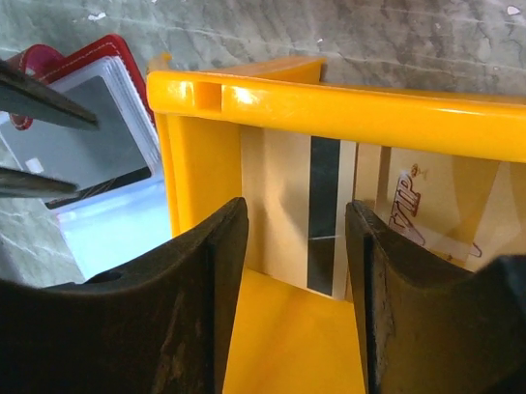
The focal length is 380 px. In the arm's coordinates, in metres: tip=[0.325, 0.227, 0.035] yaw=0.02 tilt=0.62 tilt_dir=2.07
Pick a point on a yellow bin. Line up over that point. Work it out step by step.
Yellow bin: at (294, 343)
Where the gripper would land: (312, 191)
Error right in the picture: about 0.004 m
Error up in the picture: about -0.048 m
Picture right, in the arm's axes = (cos(yaw), sin(yaw)) = (cos(0.02), sin(0.02)) = (1.000, 0.020)
Picture up, in the arm's axes = (-sin(yaw), cos(yaw)) = (-0.020, 1.000)
Move = error right * picture right + error up * picture up = 0.004 * (1.000, 0.020) + (-0.048) * (-0.020, 1.000) = (0.005, -0.048) m
New position = tip + move = (0.325, 0.227) + (0.005, -0.048) = (0.330, 0.179) m
Length of the move = sqrt(0.005^2 + (-0.048)^2) = 0.048 m
Already lined up (within 0.02 m)? 0.048 >= 0.02, so no
